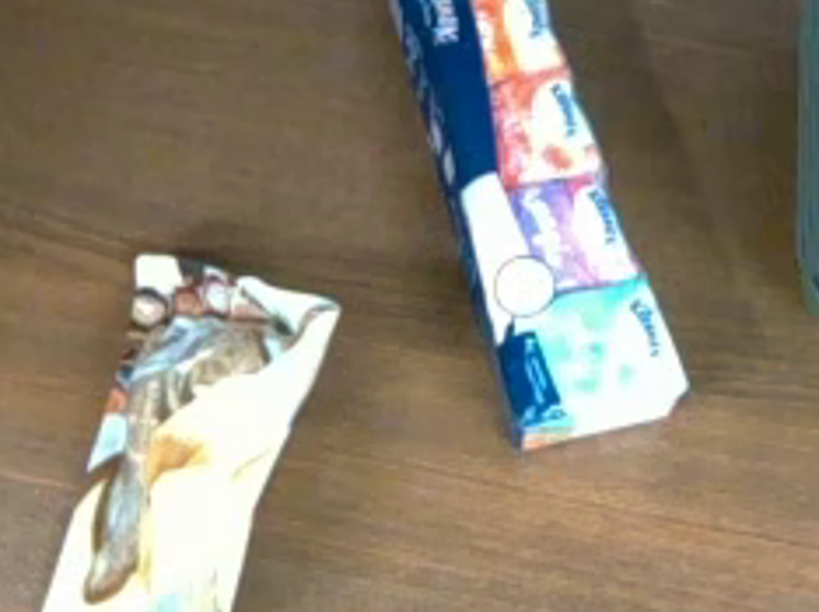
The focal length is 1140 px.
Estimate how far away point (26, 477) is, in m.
0.508
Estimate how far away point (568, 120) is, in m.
0.520
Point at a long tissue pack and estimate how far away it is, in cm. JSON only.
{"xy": [537, 162], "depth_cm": 51.1}
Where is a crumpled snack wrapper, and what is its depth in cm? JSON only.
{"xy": [169, 501], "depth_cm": 44.1}
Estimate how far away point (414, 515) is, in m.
0.504
